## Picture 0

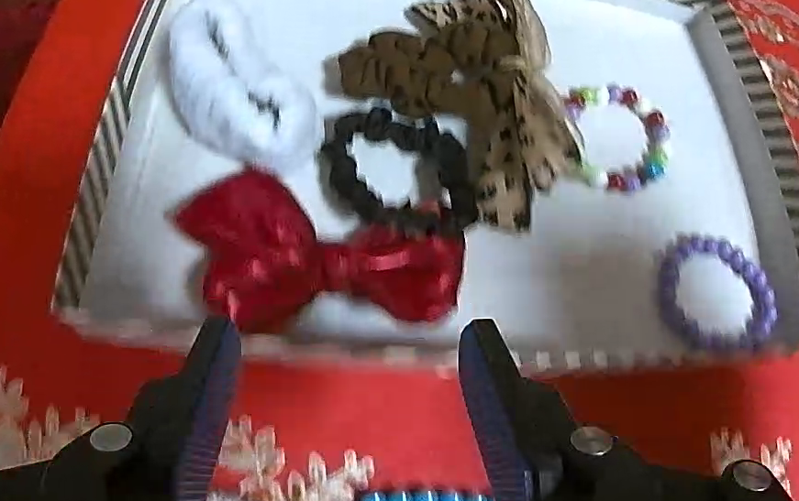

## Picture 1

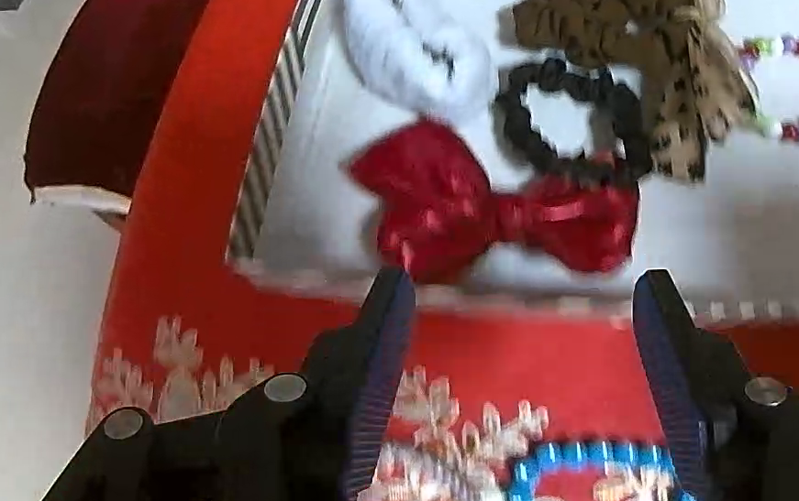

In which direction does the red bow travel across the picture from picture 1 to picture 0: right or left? left
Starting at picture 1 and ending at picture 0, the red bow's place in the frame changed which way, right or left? left
